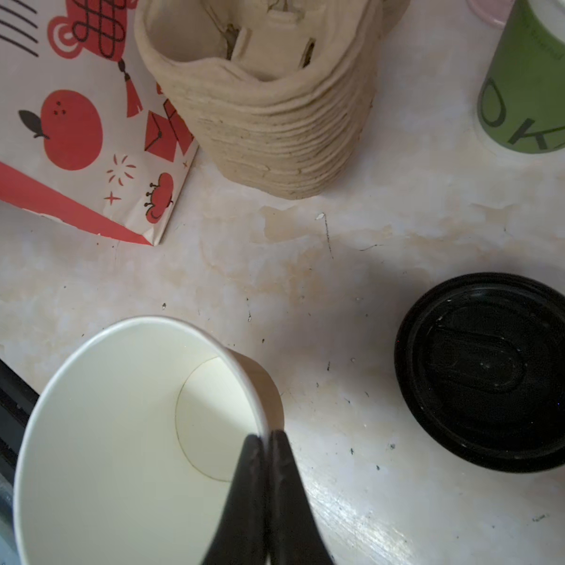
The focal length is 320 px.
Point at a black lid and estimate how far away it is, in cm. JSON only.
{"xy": [504, 371], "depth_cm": 18.0}
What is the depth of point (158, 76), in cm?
14.5
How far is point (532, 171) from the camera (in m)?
0.214
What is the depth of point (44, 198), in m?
0.197
